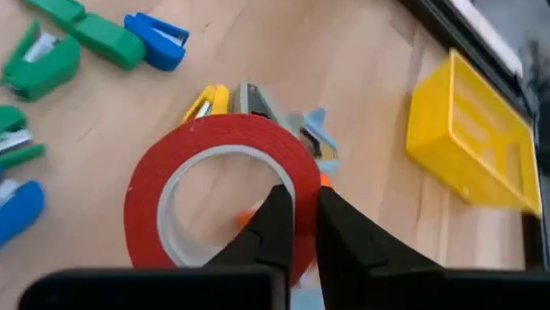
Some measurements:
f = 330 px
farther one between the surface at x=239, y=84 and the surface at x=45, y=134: The surface at x=239, y=84.
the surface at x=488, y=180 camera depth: 30.9 centimetres.
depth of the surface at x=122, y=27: 18.9 centimetres.
